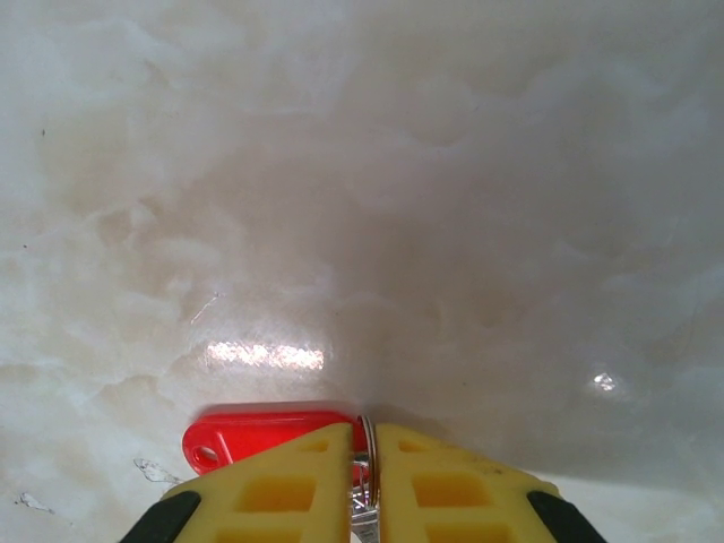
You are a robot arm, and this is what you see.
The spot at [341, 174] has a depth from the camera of 8 cm.
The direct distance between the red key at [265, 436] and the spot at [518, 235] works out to 7 cm.
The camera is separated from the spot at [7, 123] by 9 cm.
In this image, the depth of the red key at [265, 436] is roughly 10 cm.
